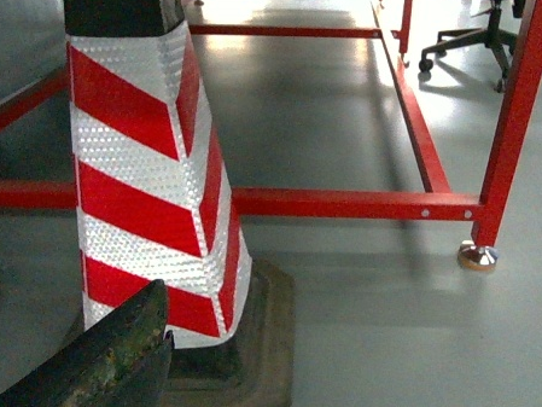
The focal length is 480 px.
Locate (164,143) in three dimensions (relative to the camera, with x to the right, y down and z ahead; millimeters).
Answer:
(-118, -68, 555)

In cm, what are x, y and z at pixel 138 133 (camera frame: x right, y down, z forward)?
(-14.6, -7.8, 55.2)

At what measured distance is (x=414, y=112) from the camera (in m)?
1.208

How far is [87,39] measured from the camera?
51.4 cm

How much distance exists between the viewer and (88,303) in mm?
665

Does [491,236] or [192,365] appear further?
[491,236]

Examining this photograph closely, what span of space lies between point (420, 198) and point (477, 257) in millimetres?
175

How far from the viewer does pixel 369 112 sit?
157.1 cm

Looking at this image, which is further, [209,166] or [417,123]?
[417,123]

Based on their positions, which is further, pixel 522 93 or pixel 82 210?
pixel 522 93

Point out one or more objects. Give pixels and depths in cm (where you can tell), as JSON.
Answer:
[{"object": "shared cone", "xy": [152, 163], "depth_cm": 56.7}, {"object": "office chair", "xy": [496, 6]}]

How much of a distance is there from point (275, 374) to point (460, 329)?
0.333 m

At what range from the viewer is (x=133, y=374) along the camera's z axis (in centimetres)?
8.6

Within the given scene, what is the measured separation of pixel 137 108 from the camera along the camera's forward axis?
53.9 centimetres

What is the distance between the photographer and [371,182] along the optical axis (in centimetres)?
120.0

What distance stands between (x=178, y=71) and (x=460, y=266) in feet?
2.238

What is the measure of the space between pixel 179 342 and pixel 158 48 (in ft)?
1.267

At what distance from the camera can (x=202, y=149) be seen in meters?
0.613
